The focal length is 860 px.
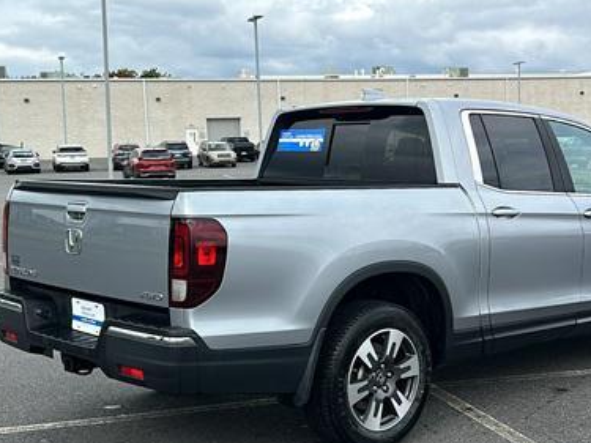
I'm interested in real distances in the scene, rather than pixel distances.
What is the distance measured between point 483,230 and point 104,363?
7.16ft

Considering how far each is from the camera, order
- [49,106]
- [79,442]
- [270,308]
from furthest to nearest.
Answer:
[49,106] > [79,442] > [270,308]

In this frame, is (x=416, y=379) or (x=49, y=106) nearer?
(x=416, y=379)

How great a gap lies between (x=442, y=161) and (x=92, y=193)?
6.36ft

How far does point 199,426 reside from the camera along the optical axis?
5.07 metres

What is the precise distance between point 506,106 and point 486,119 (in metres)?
0.26

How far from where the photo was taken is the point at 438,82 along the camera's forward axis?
71.2 m

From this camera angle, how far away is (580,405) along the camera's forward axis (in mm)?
5139

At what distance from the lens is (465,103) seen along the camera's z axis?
5.19m

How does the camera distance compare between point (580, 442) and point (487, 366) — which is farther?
point (487, 366)

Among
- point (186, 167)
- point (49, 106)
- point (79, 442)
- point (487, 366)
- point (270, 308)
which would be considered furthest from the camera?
point (49, 106)

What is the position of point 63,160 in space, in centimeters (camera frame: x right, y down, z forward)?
(-1291, -344, 4956)

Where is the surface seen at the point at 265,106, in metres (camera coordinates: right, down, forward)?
(-2.40, -9.33, 70.34)

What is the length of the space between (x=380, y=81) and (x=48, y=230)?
221ft

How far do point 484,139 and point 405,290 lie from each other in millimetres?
1081

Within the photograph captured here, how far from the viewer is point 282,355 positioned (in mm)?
4056

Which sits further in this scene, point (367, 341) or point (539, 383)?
point (539, 383)

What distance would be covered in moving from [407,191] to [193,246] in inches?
52.6

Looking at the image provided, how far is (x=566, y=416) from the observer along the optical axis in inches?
195

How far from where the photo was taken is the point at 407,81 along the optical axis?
7058cm

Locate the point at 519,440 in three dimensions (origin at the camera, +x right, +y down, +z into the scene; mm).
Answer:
(1207, 1185, 4574)

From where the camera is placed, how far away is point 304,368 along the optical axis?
413 cm

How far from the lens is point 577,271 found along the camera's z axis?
213 inches
